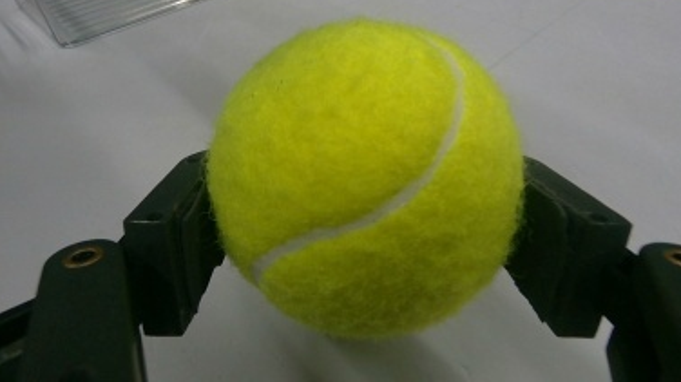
[request] Not the length, the width: how wide is the tennis ball at (364,181)? In centimeters, please.
[reply] 4.8cm
[request] Quick one: depth of the tennis ball at (364,181)? In centimeters, please.
[reply] 4.9cm
